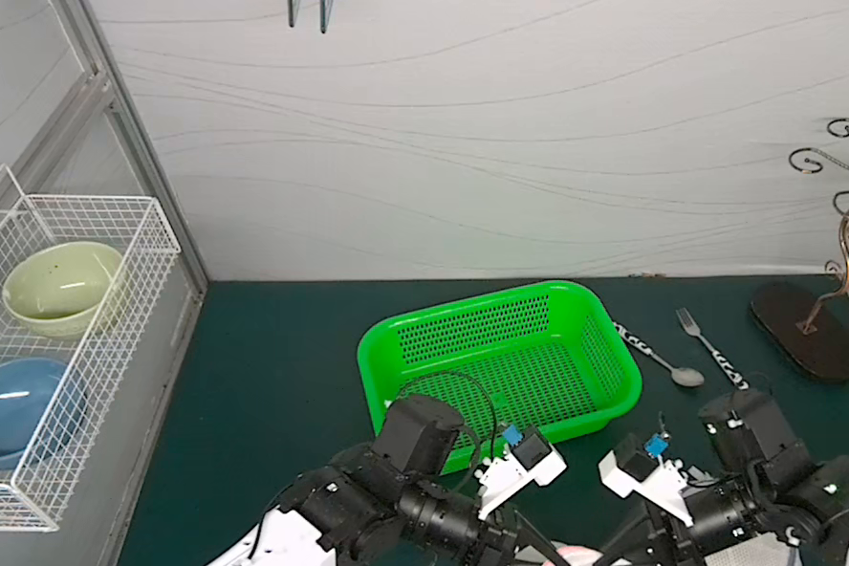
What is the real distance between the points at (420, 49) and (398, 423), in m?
0.589
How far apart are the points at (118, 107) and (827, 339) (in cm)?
112.7
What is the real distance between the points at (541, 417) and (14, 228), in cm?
69.5
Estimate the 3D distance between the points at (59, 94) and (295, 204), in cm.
34.9
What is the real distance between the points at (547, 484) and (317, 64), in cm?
68.5
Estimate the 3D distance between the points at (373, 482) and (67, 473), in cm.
27.5
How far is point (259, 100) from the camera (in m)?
1.005
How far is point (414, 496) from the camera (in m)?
0.626
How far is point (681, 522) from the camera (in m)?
0.630
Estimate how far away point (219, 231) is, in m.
1.177
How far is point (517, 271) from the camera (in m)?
1.259
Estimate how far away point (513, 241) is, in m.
1.193
